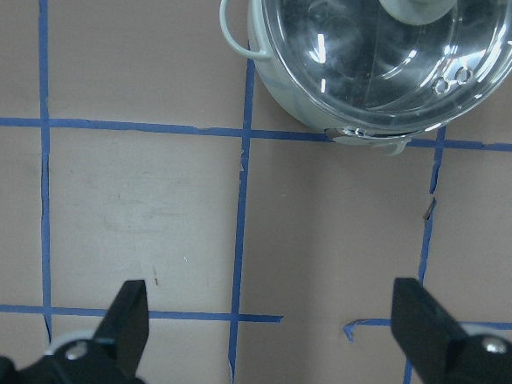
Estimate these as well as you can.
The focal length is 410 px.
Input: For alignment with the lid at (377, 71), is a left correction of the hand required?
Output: no
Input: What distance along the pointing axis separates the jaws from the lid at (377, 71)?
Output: 30.9 cm
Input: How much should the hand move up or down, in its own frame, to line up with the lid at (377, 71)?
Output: 10.7 cm up
